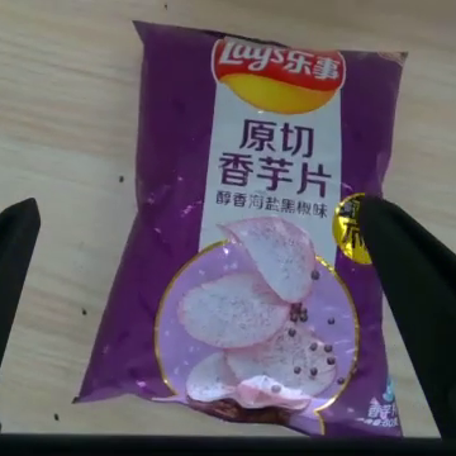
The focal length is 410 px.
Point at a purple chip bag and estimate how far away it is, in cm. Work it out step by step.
Pixel: (260, 253)
Edges: (239, 420), (283, 46)
Size in the image = √((283 − 239)² + (420 − 46)²) = 377 px
Real size ≈ 20.0 cm
Depth = focal length × real size / size in the image = 410 × 20.0 / 377 = 21.8 cm
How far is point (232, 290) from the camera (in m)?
0.20
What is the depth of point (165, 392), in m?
0.20
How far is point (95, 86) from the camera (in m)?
0.28
